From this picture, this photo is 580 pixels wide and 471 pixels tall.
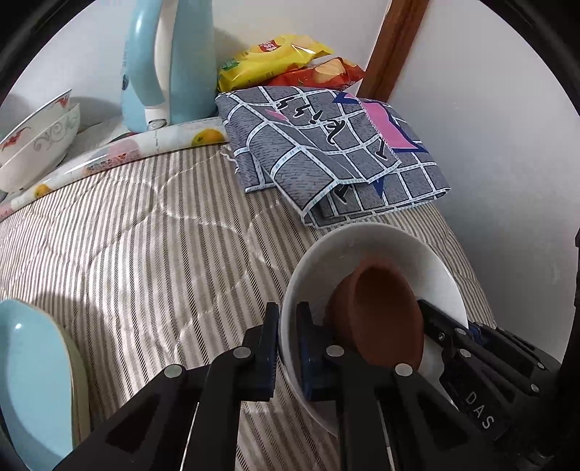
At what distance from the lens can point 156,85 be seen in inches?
5.87

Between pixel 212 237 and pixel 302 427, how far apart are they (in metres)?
0.161

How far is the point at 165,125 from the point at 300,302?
0.262 metres

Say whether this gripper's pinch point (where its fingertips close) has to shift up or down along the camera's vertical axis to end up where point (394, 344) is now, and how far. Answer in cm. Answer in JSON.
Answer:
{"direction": "down", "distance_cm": 2.4}

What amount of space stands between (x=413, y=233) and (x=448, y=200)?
0.227 m

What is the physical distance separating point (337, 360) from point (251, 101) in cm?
23.9

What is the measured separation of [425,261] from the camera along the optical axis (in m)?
0.128

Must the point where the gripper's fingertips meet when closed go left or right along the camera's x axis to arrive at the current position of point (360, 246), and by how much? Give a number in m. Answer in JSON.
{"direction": "right", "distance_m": 0.045}

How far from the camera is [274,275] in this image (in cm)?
17.0

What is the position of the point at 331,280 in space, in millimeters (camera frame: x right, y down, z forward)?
(26, 17, 125)

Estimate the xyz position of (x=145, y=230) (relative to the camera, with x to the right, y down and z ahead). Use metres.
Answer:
(-0.125, -0.018, 0.167)

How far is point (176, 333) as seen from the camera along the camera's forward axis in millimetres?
133

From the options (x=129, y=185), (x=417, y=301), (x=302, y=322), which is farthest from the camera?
(x=129, y=185)

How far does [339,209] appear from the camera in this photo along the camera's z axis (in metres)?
0.205

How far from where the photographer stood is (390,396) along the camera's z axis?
0.199 feet

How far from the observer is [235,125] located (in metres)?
0.185

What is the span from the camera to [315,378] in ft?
0.225

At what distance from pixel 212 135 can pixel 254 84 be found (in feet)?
0.429

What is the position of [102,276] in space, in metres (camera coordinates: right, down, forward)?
(-0.155, 0.022, 0.138)

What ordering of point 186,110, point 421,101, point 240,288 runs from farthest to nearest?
1. point 421,101
2. point 186,110
3. point 240,288

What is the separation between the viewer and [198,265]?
16.2 cm

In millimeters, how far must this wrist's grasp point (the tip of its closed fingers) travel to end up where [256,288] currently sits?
38

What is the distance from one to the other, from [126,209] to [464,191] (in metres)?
0.516

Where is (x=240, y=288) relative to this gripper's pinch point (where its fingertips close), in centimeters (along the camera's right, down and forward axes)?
(-3.3, -0.6, 2.9)

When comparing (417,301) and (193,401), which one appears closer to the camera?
(193,401)

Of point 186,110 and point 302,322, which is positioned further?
point 186,110

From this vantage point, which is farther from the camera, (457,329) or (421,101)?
(421,101)
